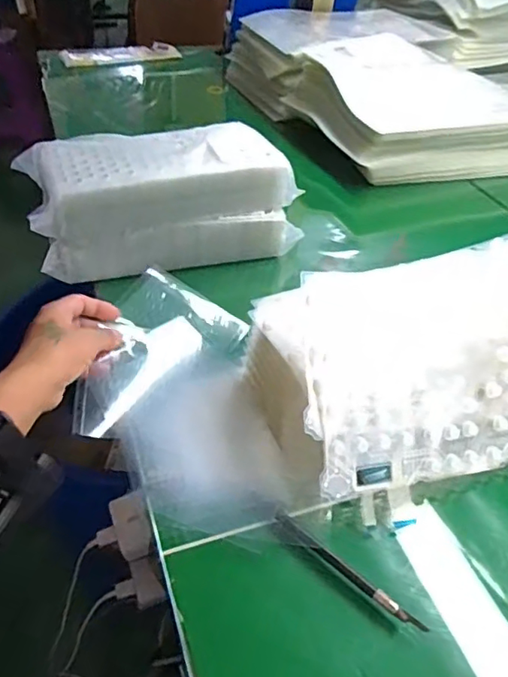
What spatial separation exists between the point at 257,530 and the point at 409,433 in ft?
0.45

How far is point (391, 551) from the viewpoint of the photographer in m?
0.41

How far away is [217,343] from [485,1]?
3.012 ft

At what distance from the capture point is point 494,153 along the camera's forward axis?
2.913 feet

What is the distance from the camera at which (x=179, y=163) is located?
587mm

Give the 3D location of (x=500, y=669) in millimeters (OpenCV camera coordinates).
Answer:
(448, 602, 1005)

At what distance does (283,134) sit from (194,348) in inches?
25.57

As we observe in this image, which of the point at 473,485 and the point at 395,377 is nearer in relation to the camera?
the point at 395,377

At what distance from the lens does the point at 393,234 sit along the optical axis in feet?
2.91

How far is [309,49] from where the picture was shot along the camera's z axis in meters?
0.93

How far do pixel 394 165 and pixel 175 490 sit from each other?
1.983 feet

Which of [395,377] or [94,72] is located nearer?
[395,377]

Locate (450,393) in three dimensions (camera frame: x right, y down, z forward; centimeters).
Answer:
(15.5, 4.4, 43.9)

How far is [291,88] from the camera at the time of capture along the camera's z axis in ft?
3.19

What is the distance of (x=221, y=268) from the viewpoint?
0.68 m

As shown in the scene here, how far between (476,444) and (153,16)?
2.03 meters

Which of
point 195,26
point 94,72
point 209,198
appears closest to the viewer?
point 209,198

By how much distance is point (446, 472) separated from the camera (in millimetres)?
439

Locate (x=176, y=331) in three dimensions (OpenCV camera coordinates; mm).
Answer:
(-75, -6, 537)

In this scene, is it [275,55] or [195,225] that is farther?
[275,55]

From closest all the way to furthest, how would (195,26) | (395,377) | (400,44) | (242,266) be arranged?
(395,377)
(242,266)
(400,44)
(195,26)

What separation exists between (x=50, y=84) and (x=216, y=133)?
2.396 feet

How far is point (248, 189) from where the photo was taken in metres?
0.62
